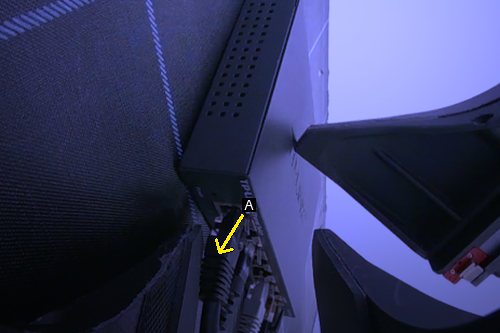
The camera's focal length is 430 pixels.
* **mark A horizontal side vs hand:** left
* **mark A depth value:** 0.148 metres
